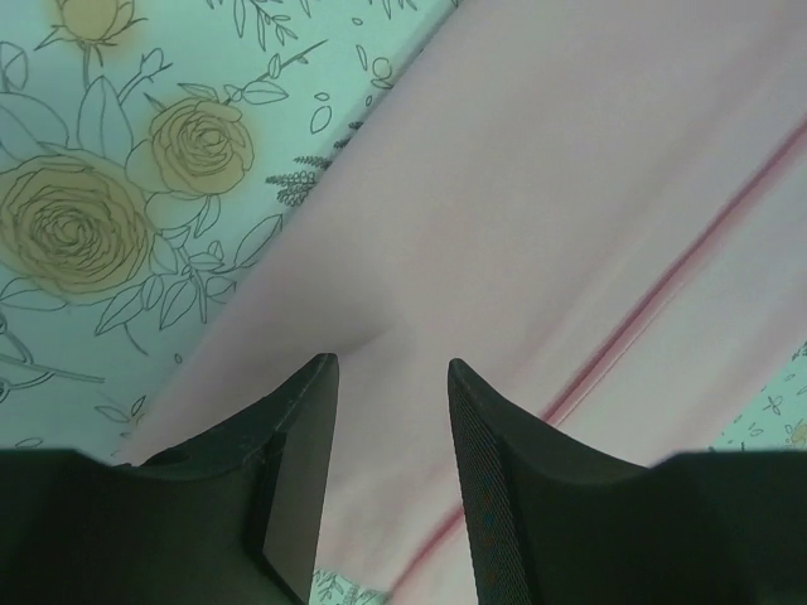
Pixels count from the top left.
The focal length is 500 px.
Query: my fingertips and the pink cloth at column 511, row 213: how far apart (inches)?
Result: 2.8 inches away.
